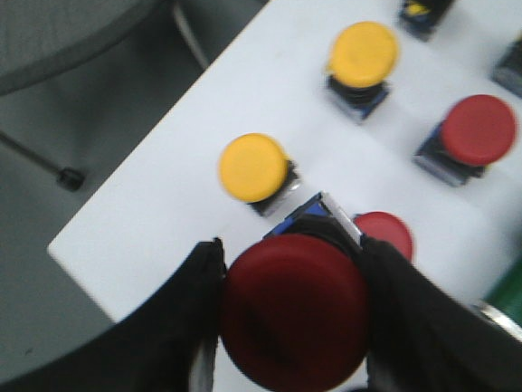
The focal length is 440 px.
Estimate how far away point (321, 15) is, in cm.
33.5
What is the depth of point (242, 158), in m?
0.244
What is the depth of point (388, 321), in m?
0.097
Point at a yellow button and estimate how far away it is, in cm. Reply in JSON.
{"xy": [254, 161], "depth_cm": 24.3}
